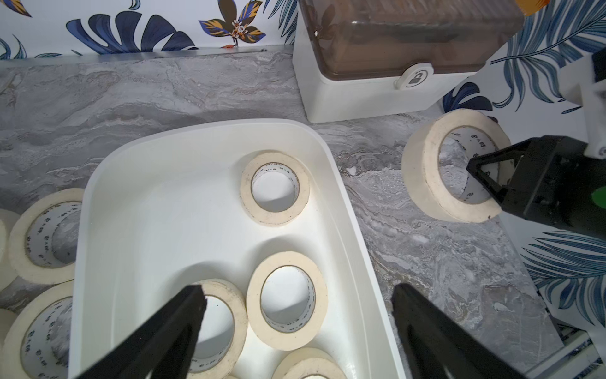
**The spot at (379, 120) and the spot at (196, 195): which of them is farther from the lens?**
The spot at (379, 120).

**distance from camera to the spot at (122, 56)?**
41.5 centimeters.

**Of the spot at (384, 276) and the spot at (243, 350), which one is farther from the camera?**
The spot at (384, 276).

**how much deeper in the frame is the spot at (390, 188) than the spot at (144, 329)**
36.1 centimeters.

**How far from the spot at (390, 188) is the spot at (384, 276)?**
15.7 centimeters.

